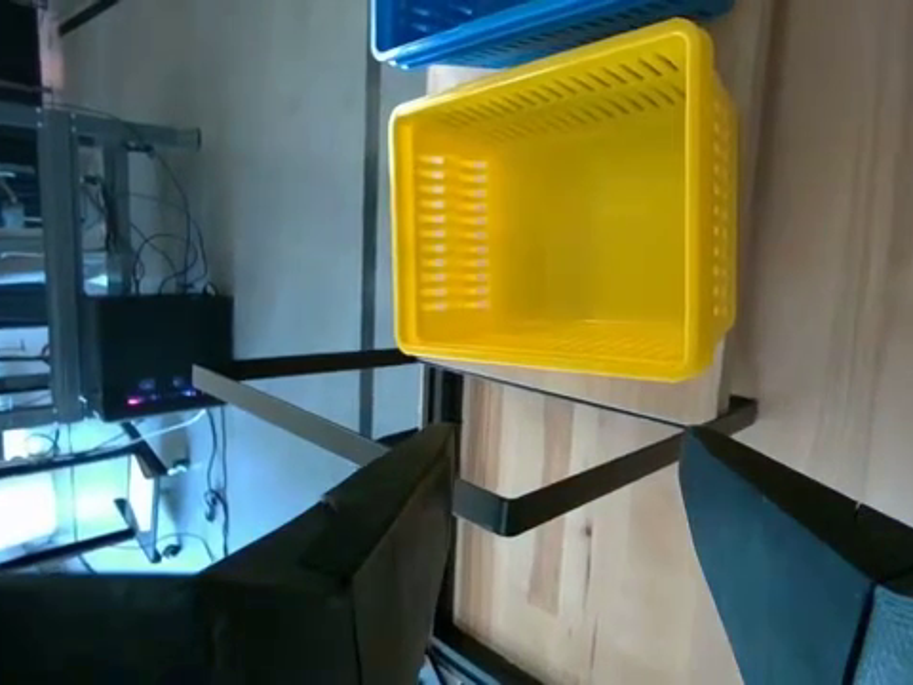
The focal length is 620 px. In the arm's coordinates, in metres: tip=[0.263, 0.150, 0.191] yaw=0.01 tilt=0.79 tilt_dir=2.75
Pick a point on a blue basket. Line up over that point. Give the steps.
Blue basket: pixel (495, 35)
Spot straight below the gripper: (878, 368)
Offset right in the picture ≈ -0.127 m
Offset up in the picture ≈ 0.142 m
Picture right, in the arm's axes = (cos(yaw), sin(yaw)) = (cos(0.01), sin(0.01)) = (1.000, 0.010)
Picture up, in the arm's axes = (-sin(yaw), cos(yaw)) = (-0.010, 1.000)
Move = offset right × picture right + offset up × picture up = -0.127 × (1.000, 0.010) + 0.142 × (-0.010, 1.000) = (-0.128, 0.141) m
New position = tip + move = (0.263, 0.150) + (-0.128, 0.141) = (0.135, 0.291) m
Length of the move = √((-0.128)² + 0.141²) = 0.190 m
Already lined up (within 0.02 m)? 0.190 ≥ 0.02, so no
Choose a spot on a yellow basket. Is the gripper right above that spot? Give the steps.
Yellow basket: pixel (563, 160)
Spot straight below the gripper: (878, 368)
Offset right in the picture ≈ -0.132 m
Offset up in the picture ≈ 0.099 m
Picture right, in the arm's axes = (cos(yaw), sin(yaw)) = (cos(0.01), sin(0.01)) = (1.000, 0.010)
Picture up, in the arm's axes = (-sin(yaw), cos(yaw)) = (-0.010, 1.000)
Move = offset right × picture right + offset up × picture up = -0.132 × (1.000, 0.010) + 0.099 × (-0.010, 1.000) = (-0.133, 0.098) m
New position = tip + move = (0.263, 0.150) + (-0.133, 0.098) = (0.130, 0.248) m
Length of the move = √((-0.133)² + 0.098²) = 0.165 m
Lined up (within 0.02 m)? 0.165 ≥ 0.02, so no
